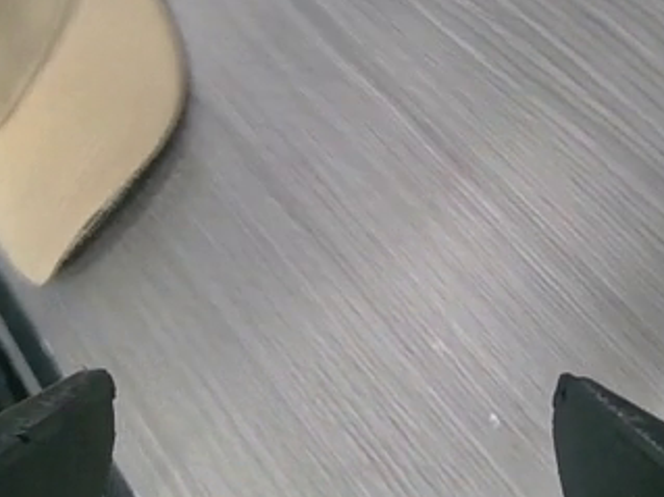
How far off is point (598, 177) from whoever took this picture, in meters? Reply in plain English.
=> Point (598, 177) sits about 0.278 m away.
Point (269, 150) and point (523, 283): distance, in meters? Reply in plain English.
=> ~0.129 m
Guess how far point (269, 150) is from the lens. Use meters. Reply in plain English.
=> That's 0.358 m.
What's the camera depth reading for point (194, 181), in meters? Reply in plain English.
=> Close to 0.382 m.
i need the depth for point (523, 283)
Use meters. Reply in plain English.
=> Depth: 0.290 m.
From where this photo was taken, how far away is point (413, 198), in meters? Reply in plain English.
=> Roughly 0.317 m.
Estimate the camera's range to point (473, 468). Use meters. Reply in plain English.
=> It's 0.298 m away.
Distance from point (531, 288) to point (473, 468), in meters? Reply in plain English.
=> The distance is about 0.071 m.
